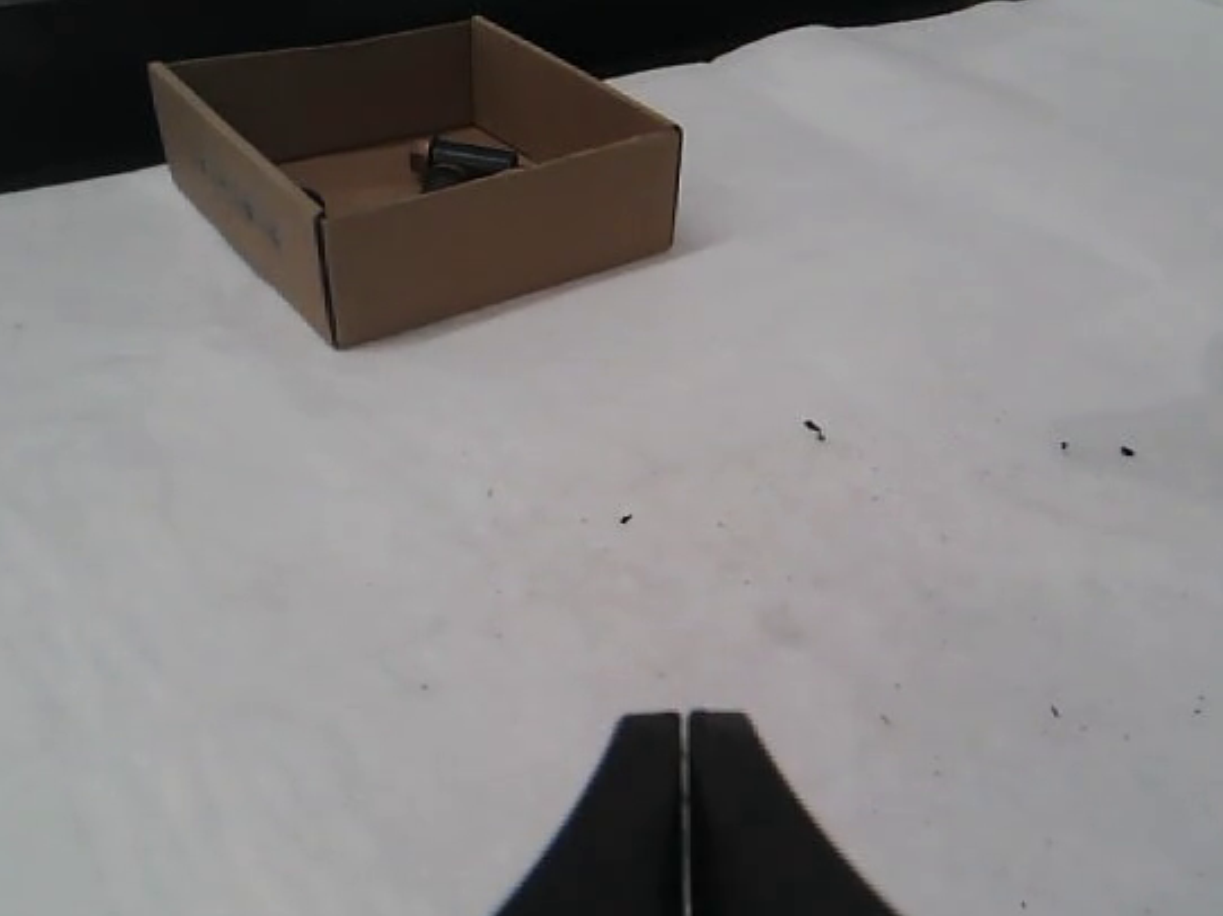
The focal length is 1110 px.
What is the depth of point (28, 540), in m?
0.298
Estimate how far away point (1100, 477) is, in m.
0.355
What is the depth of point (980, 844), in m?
0.247
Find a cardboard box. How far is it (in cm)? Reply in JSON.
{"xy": [434, 274], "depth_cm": 38.7}
